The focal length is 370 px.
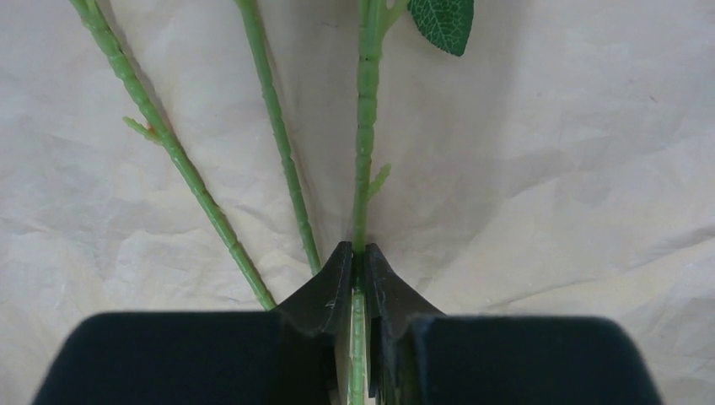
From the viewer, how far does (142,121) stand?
0.471ft

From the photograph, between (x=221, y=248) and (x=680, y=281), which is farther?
(x=221, y=248)

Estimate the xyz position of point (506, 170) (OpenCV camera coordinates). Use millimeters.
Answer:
(50, -13, 125)

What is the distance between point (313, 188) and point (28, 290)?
0.181 m

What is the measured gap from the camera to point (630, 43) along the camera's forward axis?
104 mm

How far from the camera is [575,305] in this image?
0.458ft

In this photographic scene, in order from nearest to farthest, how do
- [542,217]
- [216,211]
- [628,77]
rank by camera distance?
[628,77] < [542,217] < [216,211]

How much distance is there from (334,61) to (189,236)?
0.100m

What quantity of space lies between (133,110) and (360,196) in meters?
0.096

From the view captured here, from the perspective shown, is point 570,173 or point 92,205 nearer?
point 570,173

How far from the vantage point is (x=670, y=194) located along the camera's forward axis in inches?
4.64

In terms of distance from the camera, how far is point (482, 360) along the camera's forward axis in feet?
0.103

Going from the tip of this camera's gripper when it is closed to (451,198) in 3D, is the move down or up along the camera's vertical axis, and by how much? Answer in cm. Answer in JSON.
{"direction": "up", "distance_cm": 2.1}

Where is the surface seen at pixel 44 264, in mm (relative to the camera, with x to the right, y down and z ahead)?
(-164, 30, 187)

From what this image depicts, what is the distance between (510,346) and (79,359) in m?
0.038

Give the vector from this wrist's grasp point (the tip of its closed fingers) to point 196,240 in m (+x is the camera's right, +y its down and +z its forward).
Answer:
(-0.072, -0.003, 0.012)

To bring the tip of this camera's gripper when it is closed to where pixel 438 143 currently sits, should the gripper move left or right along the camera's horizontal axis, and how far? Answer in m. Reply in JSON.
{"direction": "right", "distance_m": 0.028}

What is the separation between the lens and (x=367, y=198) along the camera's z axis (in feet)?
0.455

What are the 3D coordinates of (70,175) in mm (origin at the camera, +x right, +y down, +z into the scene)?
(-130, -14, 161)

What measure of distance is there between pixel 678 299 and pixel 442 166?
0.098 meters

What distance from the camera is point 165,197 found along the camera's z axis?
0.156m

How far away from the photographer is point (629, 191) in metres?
0.120

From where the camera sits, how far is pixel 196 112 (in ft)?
0.452

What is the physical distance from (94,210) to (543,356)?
193 millimetres

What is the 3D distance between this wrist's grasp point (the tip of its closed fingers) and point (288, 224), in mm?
31

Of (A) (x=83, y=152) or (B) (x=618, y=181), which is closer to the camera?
(B) (x=618, y=181)

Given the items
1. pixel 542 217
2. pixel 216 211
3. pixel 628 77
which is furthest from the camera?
pixel 216 211
